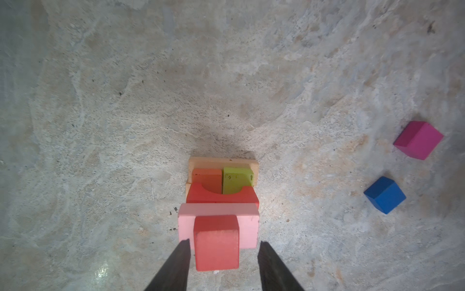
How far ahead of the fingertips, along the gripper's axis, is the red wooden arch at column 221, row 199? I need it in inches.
~1.7 in

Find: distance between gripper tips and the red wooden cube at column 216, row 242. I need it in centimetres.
~1.2 cm

